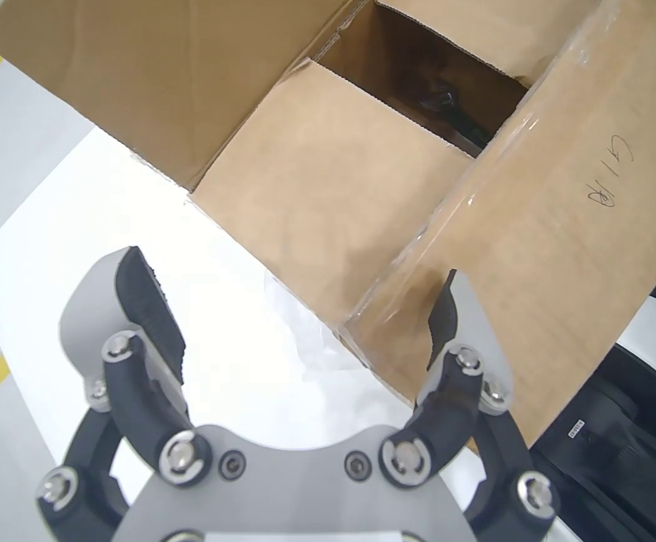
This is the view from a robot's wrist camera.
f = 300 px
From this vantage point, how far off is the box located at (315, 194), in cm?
17.5 centimetres.

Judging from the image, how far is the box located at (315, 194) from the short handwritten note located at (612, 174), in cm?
15.8 centimetres.

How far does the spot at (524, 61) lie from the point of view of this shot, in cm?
16.5 centimetres.

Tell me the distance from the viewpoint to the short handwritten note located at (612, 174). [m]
0.156 metres.

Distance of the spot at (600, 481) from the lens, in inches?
22.3 inches.

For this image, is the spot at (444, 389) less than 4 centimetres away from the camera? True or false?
False.

